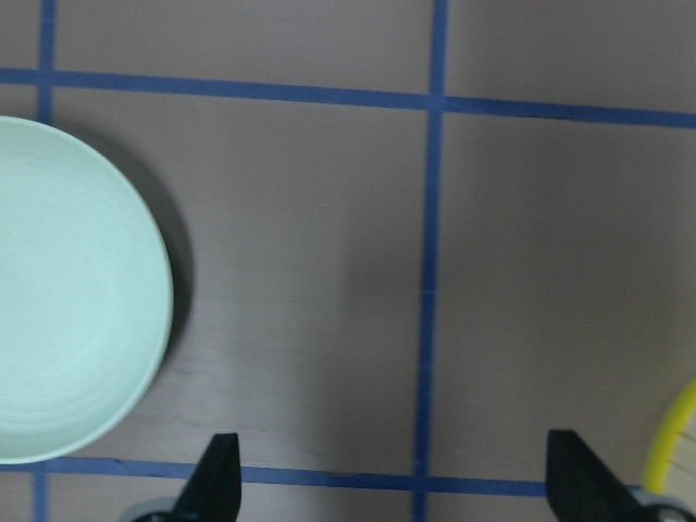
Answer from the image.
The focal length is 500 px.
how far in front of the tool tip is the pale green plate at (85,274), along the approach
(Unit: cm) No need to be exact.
About 15 cm along the axis.

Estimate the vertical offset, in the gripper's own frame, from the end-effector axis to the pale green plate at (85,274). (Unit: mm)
Go 34 mm up.

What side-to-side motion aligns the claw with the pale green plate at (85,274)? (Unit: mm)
I'd say 176 mm to the left.

